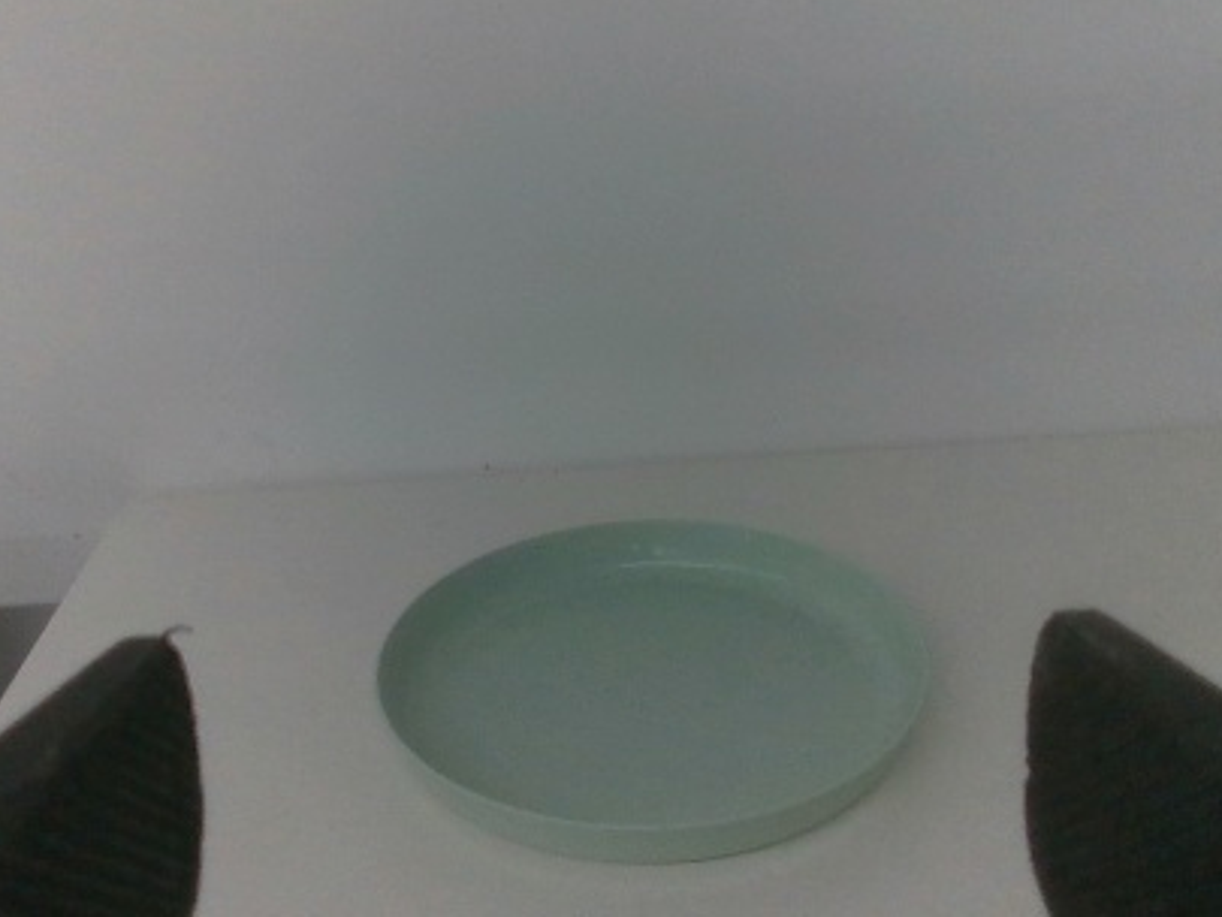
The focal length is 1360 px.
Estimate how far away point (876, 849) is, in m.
0.391
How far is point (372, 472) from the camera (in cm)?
65.4
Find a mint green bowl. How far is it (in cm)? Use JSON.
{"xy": [653, 674], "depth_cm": 47.8}
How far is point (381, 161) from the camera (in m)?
0.595
